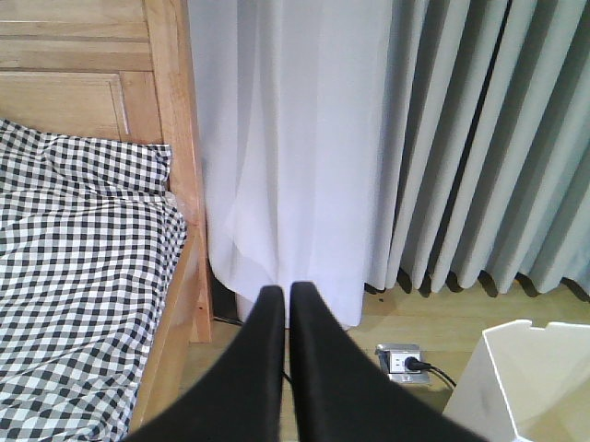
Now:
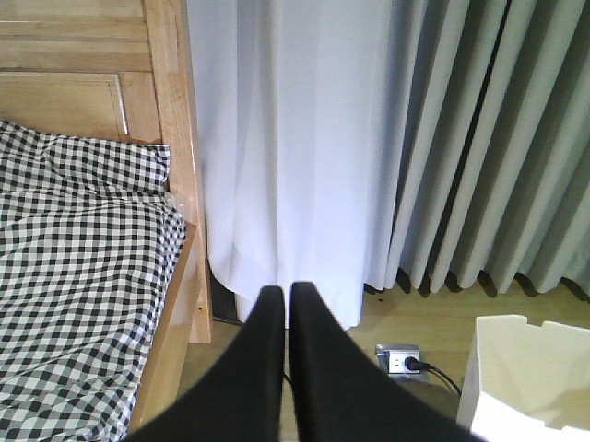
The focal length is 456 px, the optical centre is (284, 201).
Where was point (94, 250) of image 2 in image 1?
[95, 249]
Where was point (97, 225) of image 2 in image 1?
[97, 224]
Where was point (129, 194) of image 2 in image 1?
[130, 194]
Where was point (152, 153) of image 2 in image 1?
[153, 153]
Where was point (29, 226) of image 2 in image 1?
[29, 226]
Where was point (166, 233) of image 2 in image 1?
[167, 233]
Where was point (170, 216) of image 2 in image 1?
[170, 216]
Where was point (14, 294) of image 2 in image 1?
[15, 293]
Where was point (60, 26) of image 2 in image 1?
[61, 25]
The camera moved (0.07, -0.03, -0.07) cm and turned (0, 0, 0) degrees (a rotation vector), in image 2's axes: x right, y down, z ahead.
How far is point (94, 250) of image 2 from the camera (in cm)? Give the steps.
Same point in image 1: (95, 249)
Lens distortion: small
With the camera's turn undone = (95, 249) rotated by (0, 0, 0) degrees = (95, 249)
Disparity in x = 95 - 94 = 1 px, too small to triangulate
Depth by eye ~ 76.0 cm
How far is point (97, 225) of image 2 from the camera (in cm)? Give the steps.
Same point in image 1: (97, 224)
Lens distortion: small
With the camera's turn undone = (97, 224) rotated by (0, 0, 0) degrees = (97, 224)
Disparity in y = 224 - 225 = -1 px, too small to triangulate
Depth by eye ~ 79.1 cm
